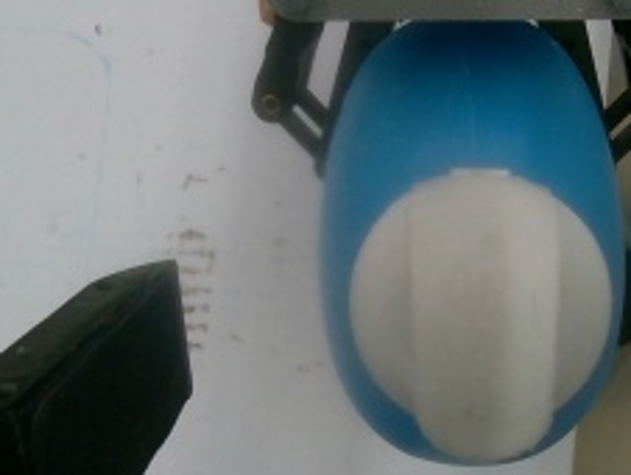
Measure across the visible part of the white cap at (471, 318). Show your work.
Real size ≈ 3.5 cm
Opposite edges: (391, 398), (575, 215)
Size in the image = √((575 - 391)² + (398 - 215)²) = 260 px
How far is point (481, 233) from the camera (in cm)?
7.5
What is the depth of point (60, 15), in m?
0.374
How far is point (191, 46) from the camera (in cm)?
37.0
